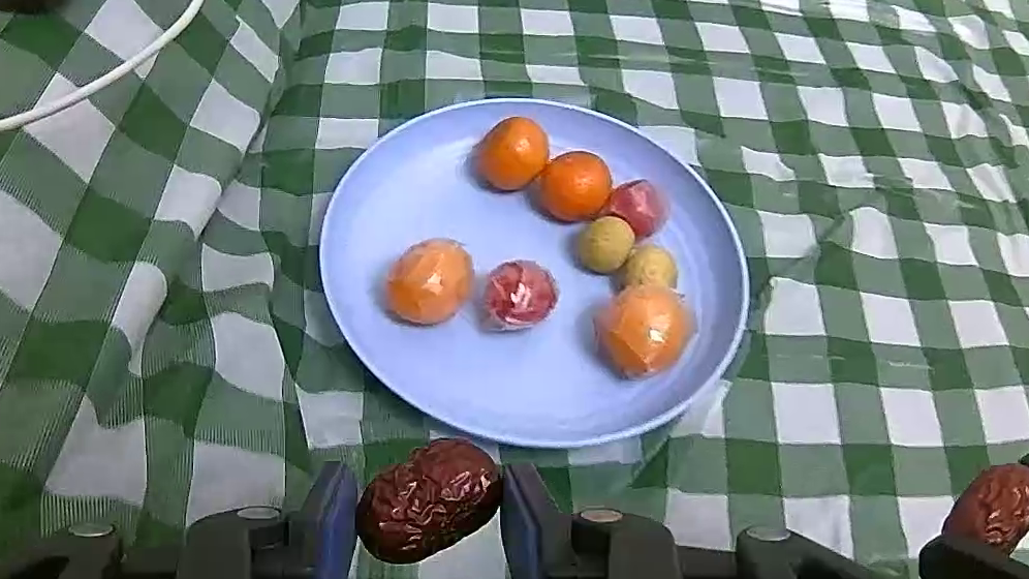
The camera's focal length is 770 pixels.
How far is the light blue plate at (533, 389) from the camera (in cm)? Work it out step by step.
Actual size ~ 19.7 cm
Edge pixels: (320, 273), (747, 273)
Apparent size = 747 - 320 = 427 px
Depth = focal length * actual size / apparent size = 770 * 19.7 / 427 = 35.5 cm
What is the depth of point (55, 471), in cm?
18.7
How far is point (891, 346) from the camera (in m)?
0.34
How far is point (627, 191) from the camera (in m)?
0.37
